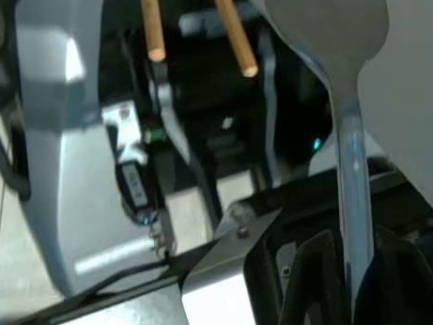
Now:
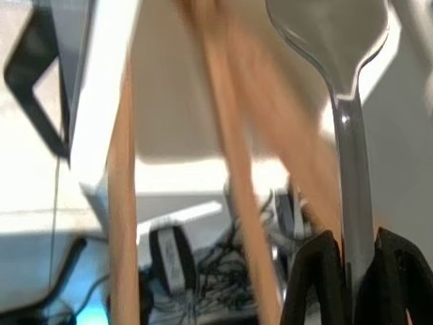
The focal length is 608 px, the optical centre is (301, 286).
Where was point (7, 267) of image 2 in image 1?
out of view
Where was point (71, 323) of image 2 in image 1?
out of view
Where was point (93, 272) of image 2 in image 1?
out of view
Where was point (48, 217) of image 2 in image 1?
out of view
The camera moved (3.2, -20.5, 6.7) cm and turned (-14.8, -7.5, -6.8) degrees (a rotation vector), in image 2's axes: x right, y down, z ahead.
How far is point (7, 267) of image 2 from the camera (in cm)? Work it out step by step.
Match in image 1: out of view, so can't triangulate
Estimated depth: about 115.9 cm
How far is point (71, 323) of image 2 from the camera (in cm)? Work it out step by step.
Match in image 1: out of view, so can't triangulate
Estimated depth: about 138.4 cm
